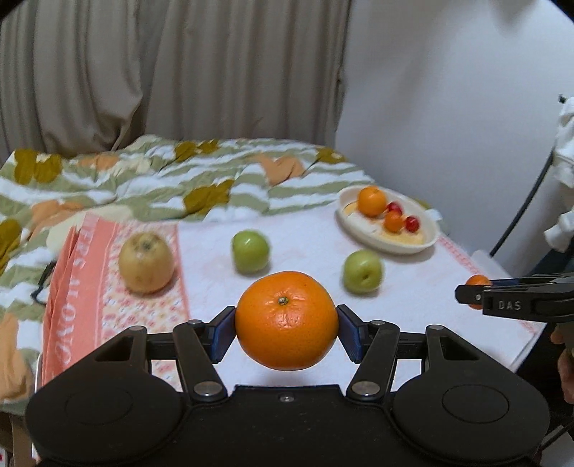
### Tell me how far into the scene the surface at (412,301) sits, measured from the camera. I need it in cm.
33.9

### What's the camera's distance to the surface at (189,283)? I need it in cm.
31.6

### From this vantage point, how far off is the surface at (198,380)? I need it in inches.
2.6

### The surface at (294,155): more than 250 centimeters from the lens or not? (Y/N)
N.

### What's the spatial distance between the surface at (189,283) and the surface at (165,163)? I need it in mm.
872

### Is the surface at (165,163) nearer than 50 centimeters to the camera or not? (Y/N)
N.

